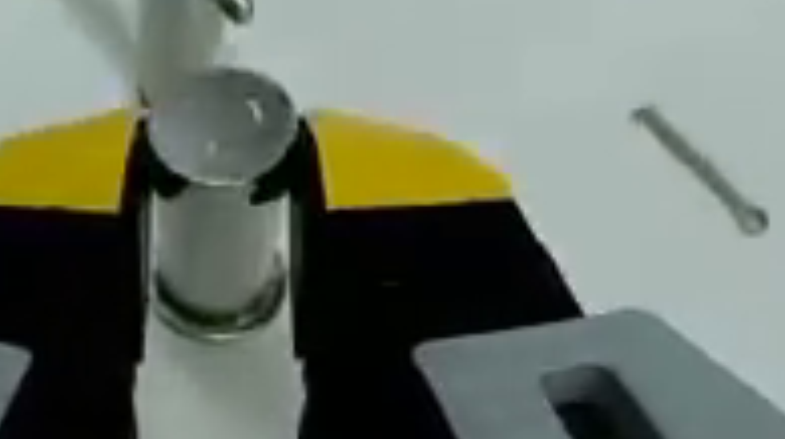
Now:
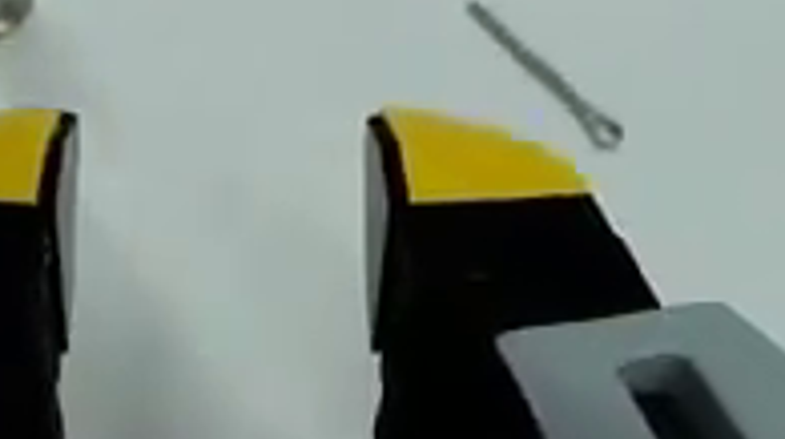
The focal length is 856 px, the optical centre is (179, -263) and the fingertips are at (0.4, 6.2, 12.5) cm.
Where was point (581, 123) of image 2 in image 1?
[731, 211]
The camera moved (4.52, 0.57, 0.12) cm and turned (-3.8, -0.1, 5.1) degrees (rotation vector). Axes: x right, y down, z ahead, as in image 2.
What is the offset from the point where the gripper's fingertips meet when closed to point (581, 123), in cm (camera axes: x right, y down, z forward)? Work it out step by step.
Match in image 1: (731, 211)
Lens distortion: too large to triangulate
Depth by eye ≈ 17.3 cm
Right of the camera ≈ 9.6 cm
Down from the camera ≈ 9.2 cm
Offset = (right, down, depth) - fingertips = (9.6, 9.2, 17.3) - (0.4, 6.2, 12.5) = (9.2, 3.0, 4.8) cm
Between the fingers? no
